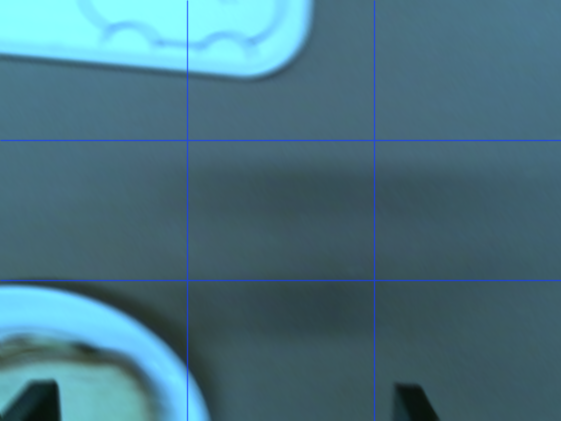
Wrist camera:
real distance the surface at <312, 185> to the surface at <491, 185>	5 inches
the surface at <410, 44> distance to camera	14 inches
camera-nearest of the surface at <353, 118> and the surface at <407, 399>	the surface at <407, 399>
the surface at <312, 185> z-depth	14 inches
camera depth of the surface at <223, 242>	14 inches
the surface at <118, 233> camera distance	14 inches
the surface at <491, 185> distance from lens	15 inches
